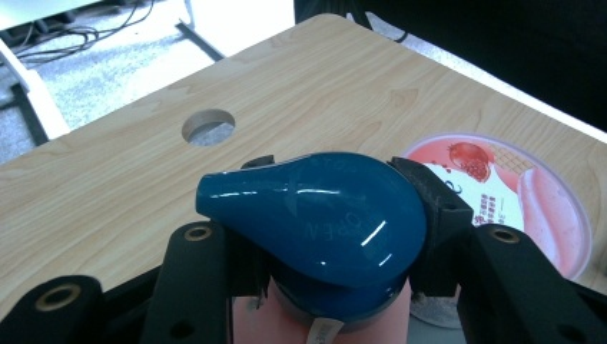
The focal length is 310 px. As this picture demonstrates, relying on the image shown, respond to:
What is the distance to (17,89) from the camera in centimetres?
127.2

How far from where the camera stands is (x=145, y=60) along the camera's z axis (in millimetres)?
1395

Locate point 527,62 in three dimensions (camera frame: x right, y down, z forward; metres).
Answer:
(0.702, -0.345, 0.967)

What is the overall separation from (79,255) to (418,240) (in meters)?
0.237

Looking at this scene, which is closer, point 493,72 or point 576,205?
point 576,205

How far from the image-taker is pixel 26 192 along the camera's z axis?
248 millimetres

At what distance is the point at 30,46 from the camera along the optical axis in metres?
1.463

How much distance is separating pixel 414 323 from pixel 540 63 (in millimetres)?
1087

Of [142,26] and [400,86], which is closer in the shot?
[400,86]

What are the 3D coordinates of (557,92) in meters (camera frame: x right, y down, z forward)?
(0.779, -0.246, 0.945)

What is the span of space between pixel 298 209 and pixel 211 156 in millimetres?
218

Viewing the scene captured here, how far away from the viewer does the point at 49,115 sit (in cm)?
114.7

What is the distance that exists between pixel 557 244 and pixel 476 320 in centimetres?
11.2

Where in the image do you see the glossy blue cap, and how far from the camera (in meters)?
(315,215), 0.068 meters

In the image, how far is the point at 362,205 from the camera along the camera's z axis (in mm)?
69

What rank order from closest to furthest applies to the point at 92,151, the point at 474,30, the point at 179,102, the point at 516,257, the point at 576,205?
the point at 516,257 < the point at 576,205 < the point at 92,151 < the point at 179,102 < the point at 474,30

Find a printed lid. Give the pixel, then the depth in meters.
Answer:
(501, 194), 0.159 meters

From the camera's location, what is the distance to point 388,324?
3.53 inches

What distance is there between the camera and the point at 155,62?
1383 millimetres
